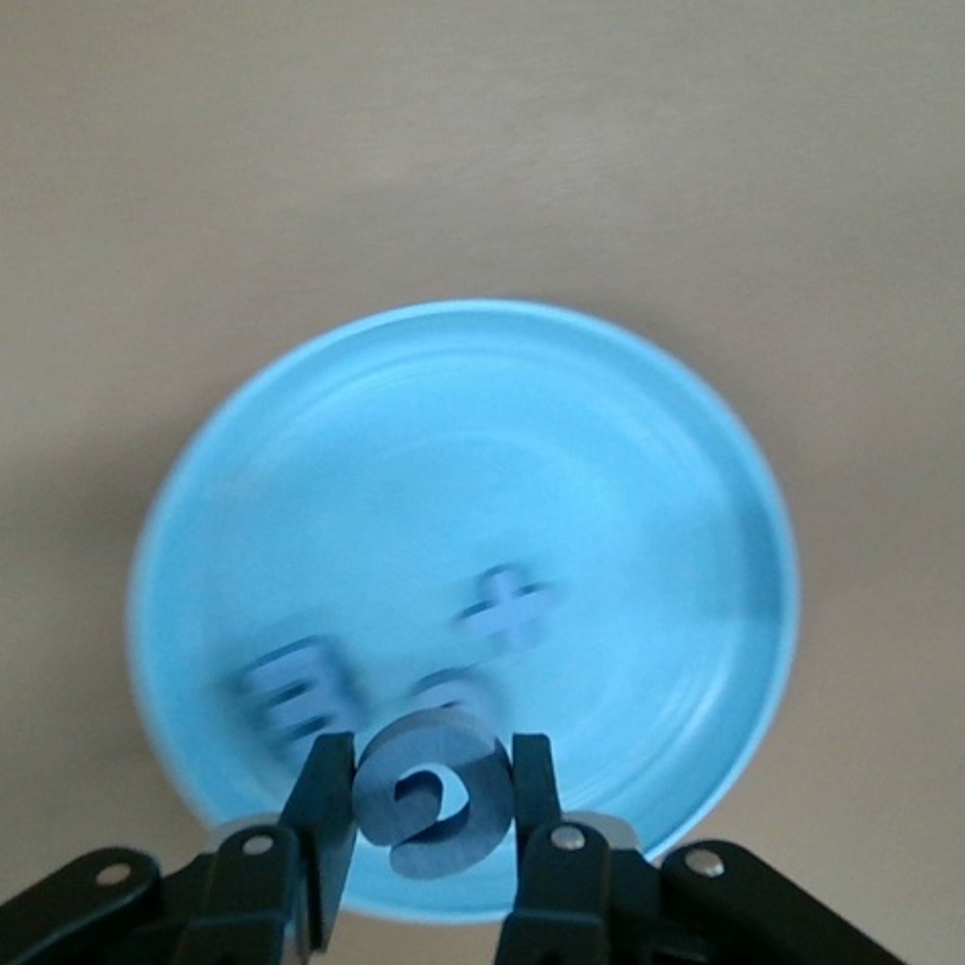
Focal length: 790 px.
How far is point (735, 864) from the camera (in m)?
0.107
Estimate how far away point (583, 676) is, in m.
0.261
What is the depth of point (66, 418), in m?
0.231
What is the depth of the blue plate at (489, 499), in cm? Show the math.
Actual size ≈ 19.2 cm
Opposite edges: (141, 546), (797, 594)
Size in the image = sqrt((797 - 141)^2 + (594 - 546)^2) = 658 px
Distance from the camera = focal length * actual size / size in the image = 790 * 19.2 / 658 = 23.1 cm
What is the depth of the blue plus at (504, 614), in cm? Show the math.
Actual size ≈ 2.0 cm
Opposite edges: (493, 638), (520, 583)
Size in the image = sqrt((520 - 493)^2 + (638 - 583)^2) = 61 px
Distance from the camera = focal length * actual size / size in the image = 790 * 2.0 / 61 = 25.9 cm
